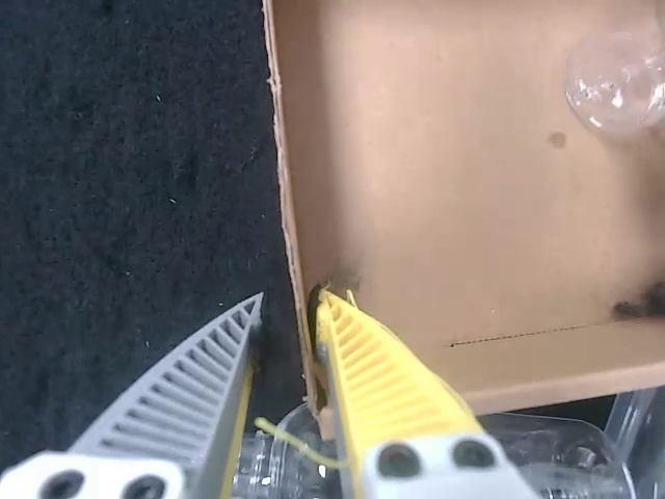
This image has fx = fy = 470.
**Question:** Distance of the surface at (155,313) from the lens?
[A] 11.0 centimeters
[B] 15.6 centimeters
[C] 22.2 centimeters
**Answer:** [B] 15.6 centimeters

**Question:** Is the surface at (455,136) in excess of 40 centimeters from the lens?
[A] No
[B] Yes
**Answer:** [A] No

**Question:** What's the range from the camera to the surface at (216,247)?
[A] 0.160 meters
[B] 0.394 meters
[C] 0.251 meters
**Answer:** [A] 0.160 meters

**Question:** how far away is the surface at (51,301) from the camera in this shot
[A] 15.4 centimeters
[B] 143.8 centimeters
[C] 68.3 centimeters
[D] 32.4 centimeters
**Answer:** [A] 15.4 centimeters

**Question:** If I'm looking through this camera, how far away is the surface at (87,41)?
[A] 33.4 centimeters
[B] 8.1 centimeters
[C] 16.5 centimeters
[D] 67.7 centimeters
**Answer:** [C] 16.5 centimeters

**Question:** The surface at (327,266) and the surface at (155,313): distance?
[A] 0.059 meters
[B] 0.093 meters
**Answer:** [A] 0.059 meters

